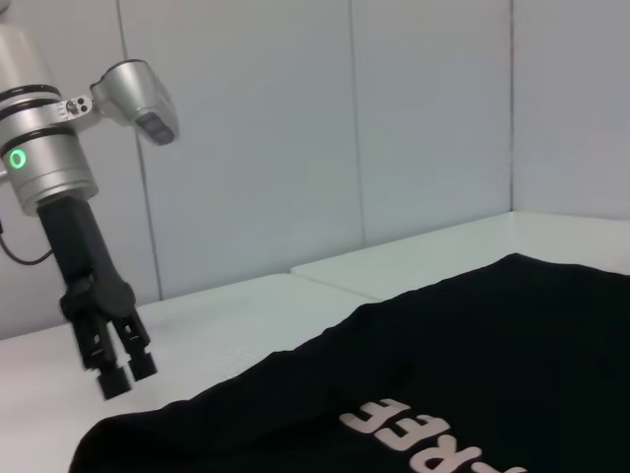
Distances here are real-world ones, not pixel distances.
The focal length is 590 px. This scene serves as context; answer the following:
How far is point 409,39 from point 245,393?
0.760m

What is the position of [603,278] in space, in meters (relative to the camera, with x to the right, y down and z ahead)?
(0.360, 0.051, 0.765)

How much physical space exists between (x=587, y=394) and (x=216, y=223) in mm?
591

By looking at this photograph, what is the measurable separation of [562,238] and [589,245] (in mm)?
63

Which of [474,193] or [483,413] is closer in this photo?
[483,413]

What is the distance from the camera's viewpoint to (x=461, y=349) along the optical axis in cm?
60.2

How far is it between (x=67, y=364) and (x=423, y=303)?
419 millimetres

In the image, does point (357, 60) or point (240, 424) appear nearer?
point (240, 424)

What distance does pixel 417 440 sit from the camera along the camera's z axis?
1.454ft

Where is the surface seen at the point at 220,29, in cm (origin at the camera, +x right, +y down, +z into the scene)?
(-14.6, -30.5, 87.5)

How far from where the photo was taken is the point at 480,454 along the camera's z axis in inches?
16.49

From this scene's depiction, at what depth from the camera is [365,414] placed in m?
0.489

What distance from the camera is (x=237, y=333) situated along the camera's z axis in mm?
709

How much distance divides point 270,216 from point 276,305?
0.212 m

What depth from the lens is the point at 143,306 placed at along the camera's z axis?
2.800 ft

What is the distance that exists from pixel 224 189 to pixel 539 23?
69.6 centimetres

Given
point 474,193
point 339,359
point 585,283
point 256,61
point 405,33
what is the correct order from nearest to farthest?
point 339,359 → point 585,283 → point 256,61 → point 405,33 → point 474,193

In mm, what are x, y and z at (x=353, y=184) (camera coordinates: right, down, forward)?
(59, -95, 1055)

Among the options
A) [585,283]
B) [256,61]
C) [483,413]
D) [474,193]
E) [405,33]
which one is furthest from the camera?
[474,193]

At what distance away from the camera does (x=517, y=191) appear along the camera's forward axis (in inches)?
50.09

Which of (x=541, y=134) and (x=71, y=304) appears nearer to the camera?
(x=71, y=304)

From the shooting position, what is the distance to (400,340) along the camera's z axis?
63.2 cm

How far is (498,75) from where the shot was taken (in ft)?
3.951
